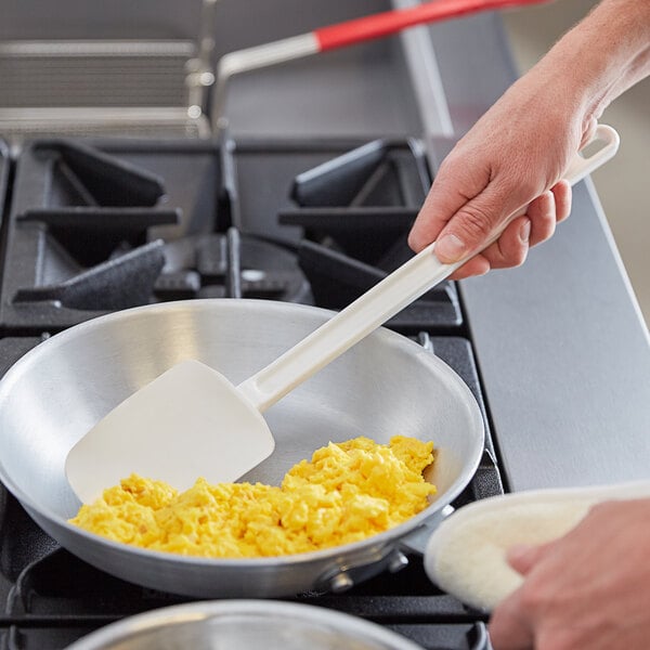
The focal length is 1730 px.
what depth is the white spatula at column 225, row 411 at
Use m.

1.03 m

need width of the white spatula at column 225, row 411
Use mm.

66 mm

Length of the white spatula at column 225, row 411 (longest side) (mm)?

380 mm

